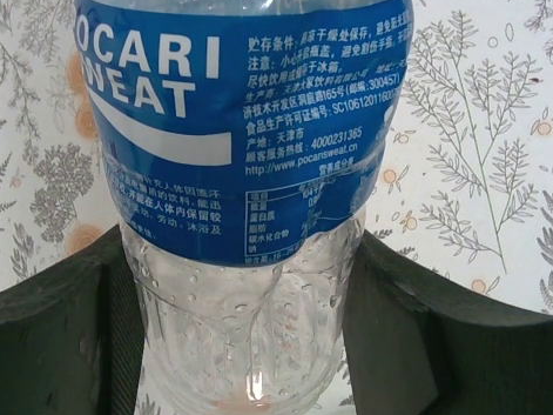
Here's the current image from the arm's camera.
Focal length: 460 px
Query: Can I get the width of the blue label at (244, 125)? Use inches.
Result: Best guess: 2.1 in.
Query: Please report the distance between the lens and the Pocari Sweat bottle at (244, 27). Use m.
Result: The depth is 0.062 m.
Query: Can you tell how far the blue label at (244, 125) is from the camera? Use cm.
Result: The camera is 6.8 cm from the blue label at (244, 125).
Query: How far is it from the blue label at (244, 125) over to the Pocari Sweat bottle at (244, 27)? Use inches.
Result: Estimated: 0.6 in.
